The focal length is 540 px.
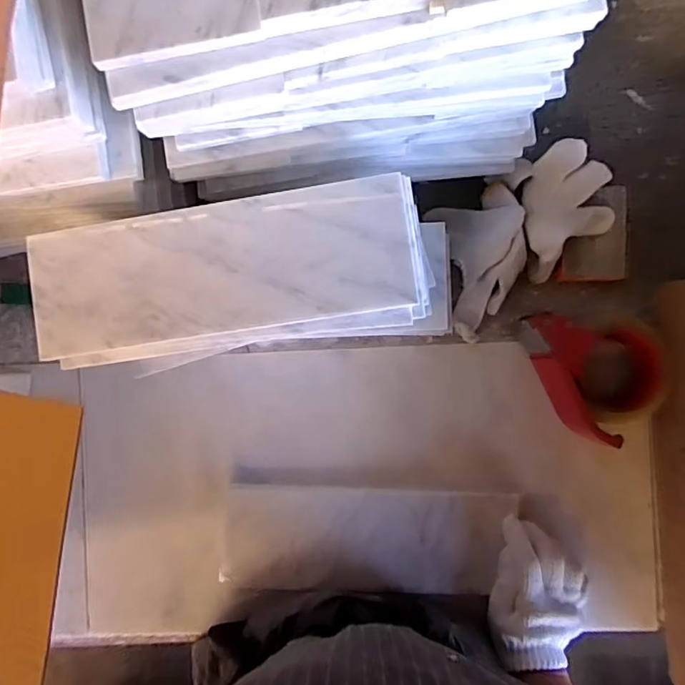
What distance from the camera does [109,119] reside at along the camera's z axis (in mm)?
436

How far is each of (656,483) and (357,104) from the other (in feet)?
1.530

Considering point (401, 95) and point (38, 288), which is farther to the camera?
point (38, 288)

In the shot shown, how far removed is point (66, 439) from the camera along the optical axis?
1.384ft

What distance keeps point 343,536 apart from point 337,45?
0.444 metres

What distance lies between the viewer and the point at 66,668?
1448 mm

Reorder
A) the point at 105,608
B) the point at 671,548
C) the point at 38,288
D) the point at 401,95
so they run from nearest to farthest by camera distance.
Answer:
the point at 401,95, the point at 38,288, the point at 671,548, the point at 105,608

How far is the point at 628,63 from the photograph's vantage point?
1.899 ft

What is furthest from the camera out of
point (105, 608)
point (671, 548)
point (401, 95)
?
point (105, 608)

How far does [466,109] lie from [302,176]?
16.0cm

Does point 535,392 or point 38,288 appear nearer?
point 38,288

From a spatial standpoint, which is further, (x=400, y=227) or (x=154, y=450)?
(x=154, y=450)

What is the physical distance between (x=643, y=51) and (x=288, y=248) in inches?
18.24

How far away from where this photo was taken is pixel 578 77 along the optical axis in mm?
582

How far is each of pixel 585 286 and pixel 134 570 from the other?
57.0 centimetres

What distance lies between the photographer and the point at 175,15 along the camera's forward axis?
312 mm

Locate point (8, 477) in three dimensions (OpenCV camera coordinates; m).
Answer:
(-0.241, 0.097, 0.389)

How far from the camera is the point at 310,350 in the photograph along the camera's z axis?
57.9 centimetres

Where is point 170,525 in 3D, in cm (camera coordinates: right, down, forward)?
(-18.5, 19.7, 57.9)

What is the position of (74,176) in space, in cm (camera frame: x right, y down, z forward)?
(-21.5, -13.3, 43.1)

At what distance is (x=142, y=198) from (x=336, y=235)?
20.9cm

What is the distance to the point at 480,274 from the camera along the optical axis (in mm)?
550

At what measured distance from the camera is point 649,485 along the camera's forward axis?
552mm
